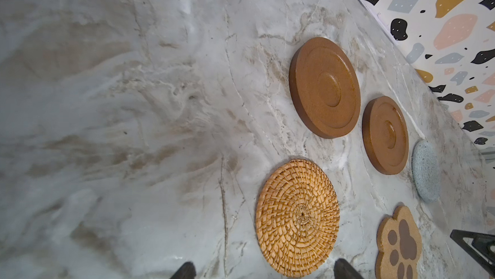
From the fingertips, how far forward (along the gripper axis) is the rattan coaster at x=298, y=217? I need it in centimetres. approximately 8.2 centimeters
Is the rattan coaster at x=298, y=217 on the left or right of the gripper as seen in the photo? right
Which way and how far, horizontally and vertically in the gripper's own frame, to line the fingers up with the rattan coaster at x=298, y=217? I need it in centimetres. right: 3.4 centimeters, down: 4.2 centimeters
